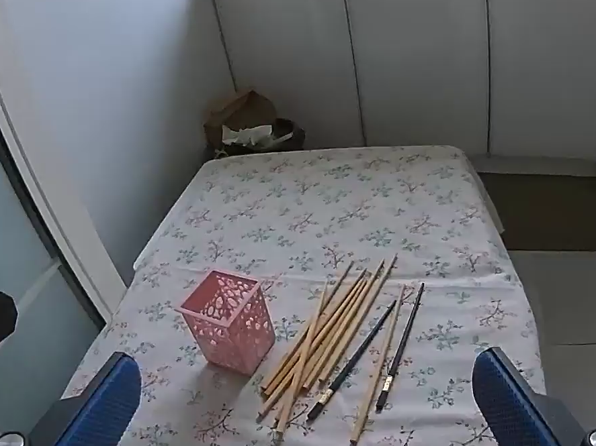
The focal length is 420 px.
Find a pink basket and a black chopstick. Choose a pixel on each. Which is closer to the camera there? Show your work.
Pink basket: at (219, 296), depth ≈ 50.3 cm
Black chopstick: at (383, 396), depth ≈ 41.9 cm
Comparison: 41.9 < 50.3
Closer to the camera: black chopstick
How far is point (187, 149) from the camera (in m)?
1.04
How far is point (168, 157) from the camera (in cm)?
96.2
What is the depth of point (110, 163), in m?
0.77
